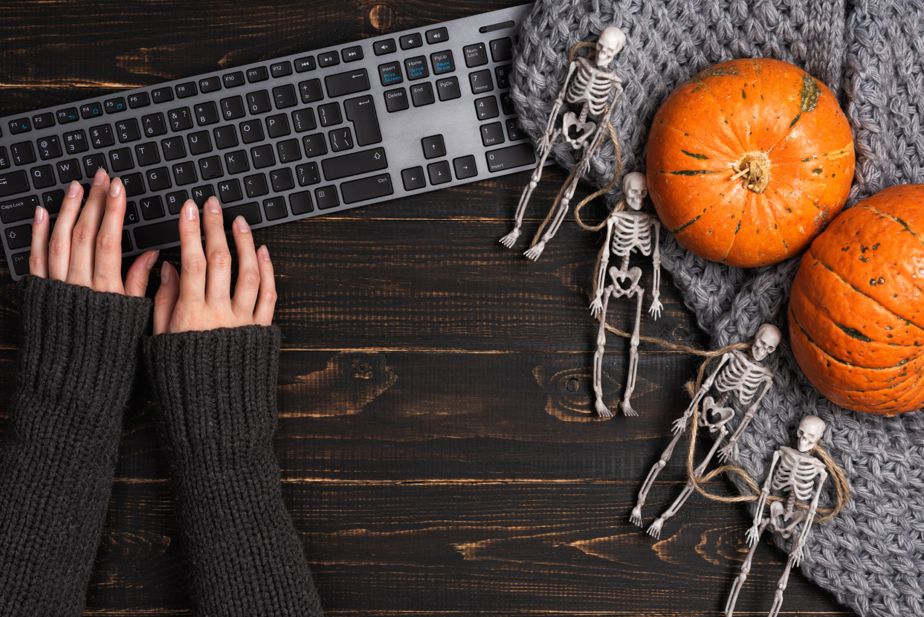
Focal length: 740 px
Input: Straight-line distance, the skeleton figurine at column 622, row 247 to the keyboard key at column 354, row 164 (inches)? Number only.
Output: 8.6
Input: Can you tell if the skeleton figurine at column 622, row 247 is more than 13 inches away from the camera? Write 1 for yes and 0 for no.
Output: 1
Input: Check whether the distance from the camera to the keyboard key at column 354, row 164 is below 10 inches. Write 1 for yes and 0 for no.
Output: 0
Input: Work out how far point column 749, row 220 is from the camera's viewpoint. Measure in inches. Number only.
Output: 20.0
